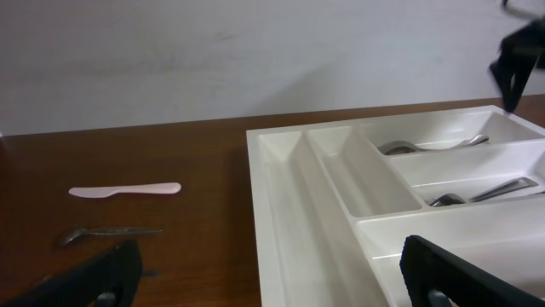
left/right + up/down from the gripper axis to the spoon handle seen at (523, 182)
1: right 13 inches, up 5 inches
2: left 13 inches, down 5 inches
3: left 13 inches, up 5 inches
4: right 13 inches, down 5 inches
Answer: 4
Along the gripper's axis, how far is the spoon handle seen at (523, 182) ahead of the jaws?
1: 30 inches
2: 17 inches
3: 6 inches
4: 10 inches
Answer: 4
